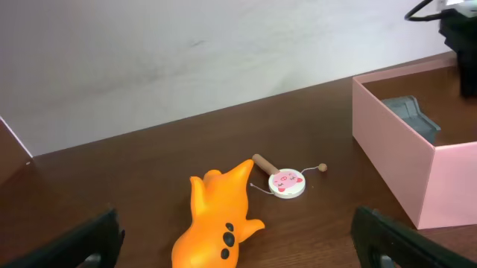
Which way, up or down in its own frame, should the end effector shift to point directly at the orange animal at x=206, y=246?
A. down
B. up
A
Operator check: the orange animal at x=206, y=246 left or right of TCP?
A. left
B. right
A
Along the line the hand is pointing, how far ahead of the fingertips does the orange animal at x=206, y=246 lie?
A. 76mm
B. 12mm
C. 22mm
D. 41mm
A
